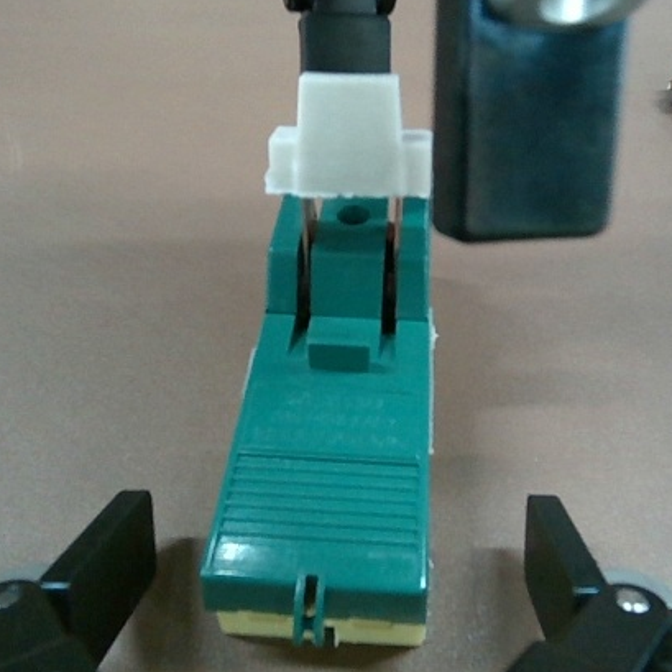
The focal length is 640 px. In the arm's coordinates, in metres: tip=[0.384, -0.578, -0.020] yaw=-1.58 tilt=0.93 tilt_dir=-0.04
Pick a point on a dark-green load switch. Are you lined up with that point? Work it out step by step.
Dark-green load switch: at (331, 457)
Where the gripper would land if lowered vertically: (341, 532)
Offset right in the image ≈ -0.001 m
Offset up in the image ≈ -0.003 m
Image right, in the arm's axes = (cos(yaw), sin(yaw)) = (cos(-1.58), sin(-1.58)) = (-0.009, -1.000)
Image up, in the arm's axes = (-sin(yaw), cos(yaw)) = (1.000, -0.009)
Move = offset right × image right + offset up × image up = -0.001 × (-0.009, -1.000) + (-0.003) × (1.000, -0.009) = (-0.003, 0.001) m
Goal = tip + move = (0.384, -0.578) + (-0.003, 0.001) = (0.381, -0.577) m
Distance to move = √((-0.003)² + 0.001²) = 0.003 m
Lined up (within 0.02 m)? 0.003 < 0.02, so yes
